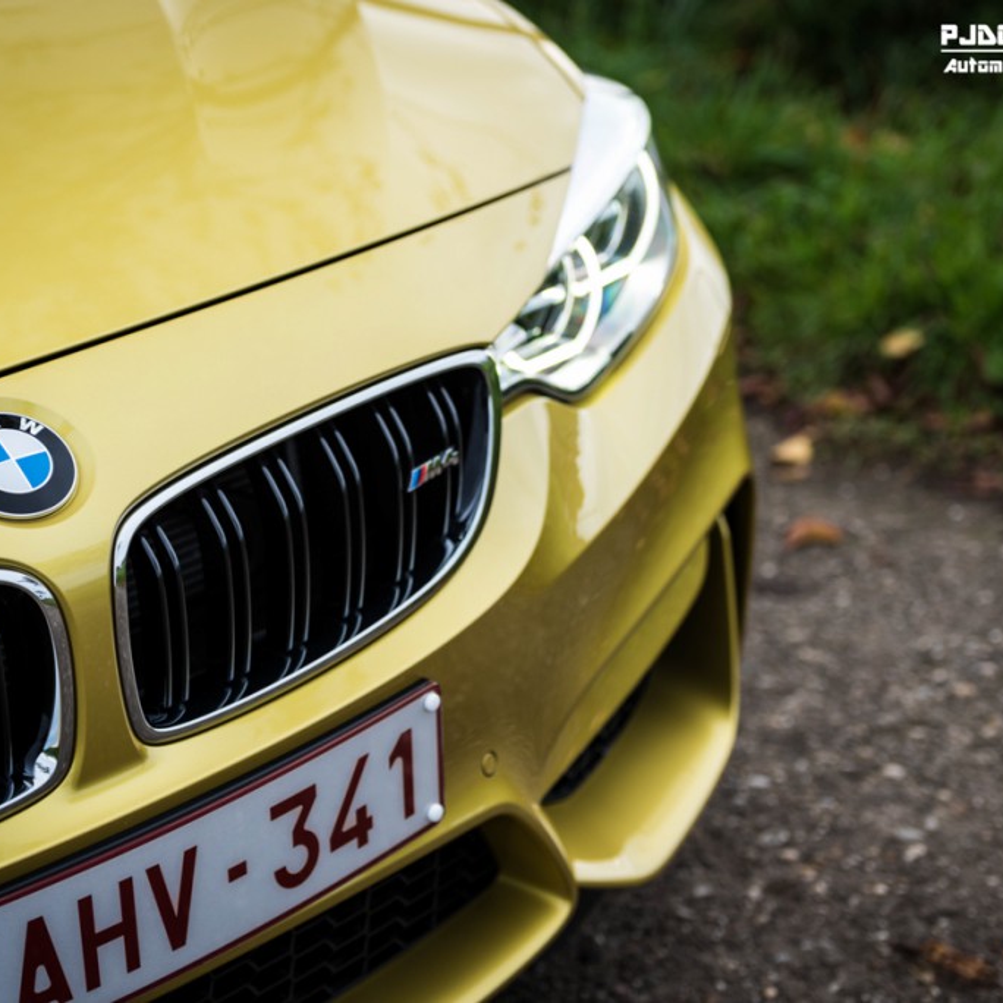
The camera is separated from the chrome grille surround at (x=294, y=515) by 5.2 ft.
